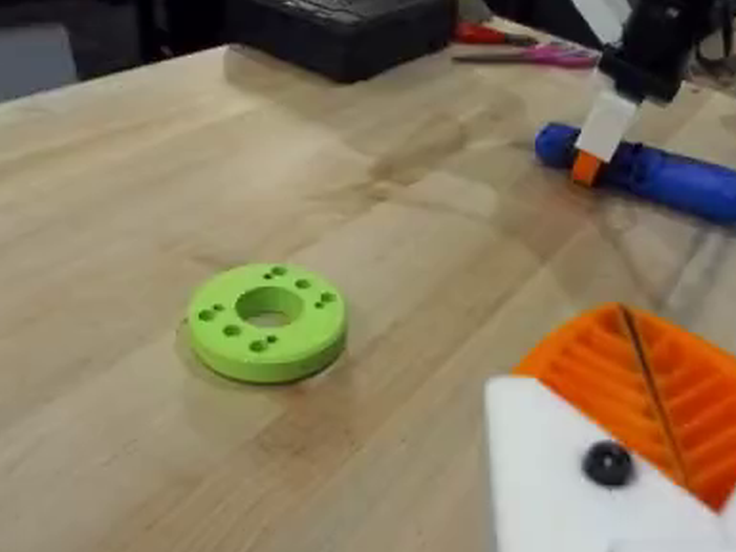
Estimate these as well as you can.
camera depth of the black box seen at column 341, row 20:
71.6 centimetres
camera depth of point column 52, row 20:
149.1 centimetres
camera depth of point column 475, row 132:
68.1 centimetres
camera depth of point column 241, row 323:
39.3 centimetres
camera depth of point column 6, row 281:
43.8 centimetres
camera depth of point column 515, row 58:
86.3 centimetres
